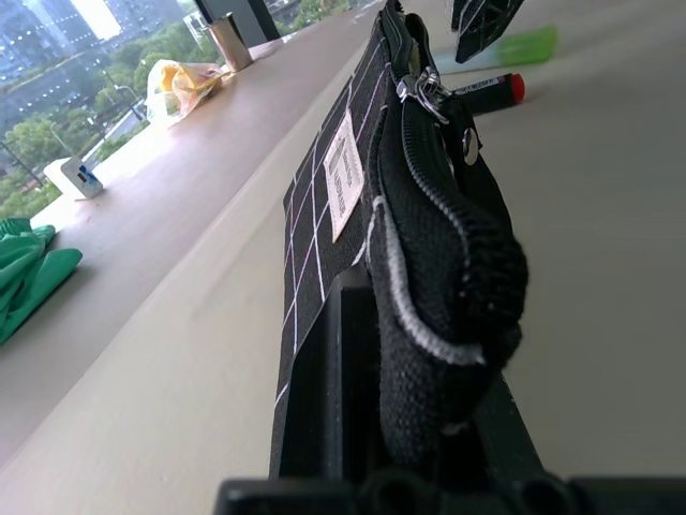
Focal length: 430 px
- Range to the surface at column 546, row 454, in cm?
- 10.6 cm
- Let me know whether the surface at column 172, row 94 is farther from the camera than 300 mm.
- Yes
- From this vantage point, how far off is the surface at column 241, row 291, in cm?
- 21.6 cm
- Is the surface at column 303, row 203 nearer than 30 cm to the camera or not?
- Yes
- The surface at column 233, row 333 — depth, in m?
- 0.194 m
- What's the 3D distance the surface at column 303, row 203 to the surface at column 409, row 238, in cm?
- 12.2 cm
